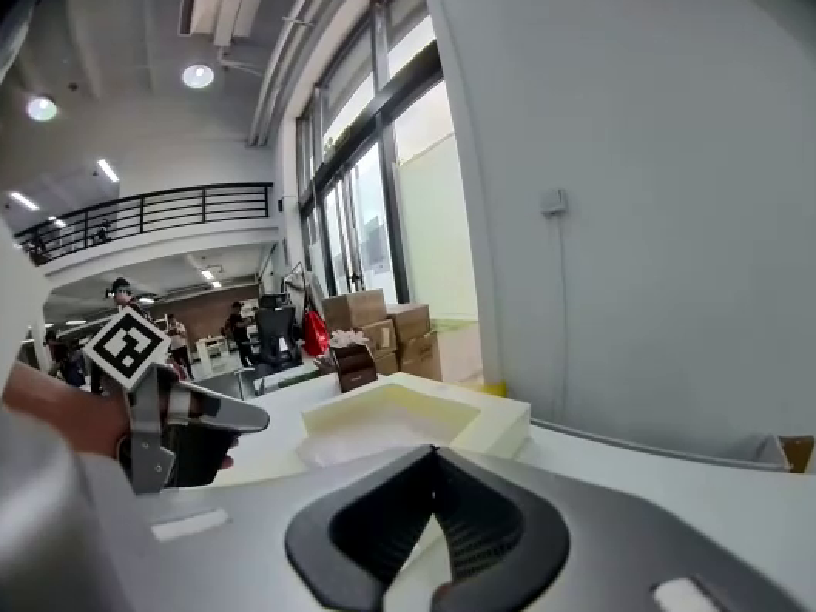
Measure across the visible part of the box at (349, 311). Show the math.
Real span ≈ 31.9 cm
Endpoints: (324, 316), (385, 304)
Span in pixels = √((385 − 324)² + (316 − 304)²) = 62 px
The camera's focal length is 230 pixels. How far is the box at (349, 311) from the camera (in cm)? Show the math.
Distance = focal length × real span ÷ span in pixels = 230 × 31.9 ÷ 62 = 118.3 cm
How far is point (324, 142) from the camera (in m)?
2.45
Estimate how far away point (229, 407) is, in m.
0.17
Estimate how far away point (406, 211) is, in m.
1.69
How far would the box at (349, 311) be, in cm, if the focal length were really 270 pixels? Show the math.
Distance = focal length × real span ÷ span in pixels = 270 × 31.9 ÷ 62 = 138.9 cm
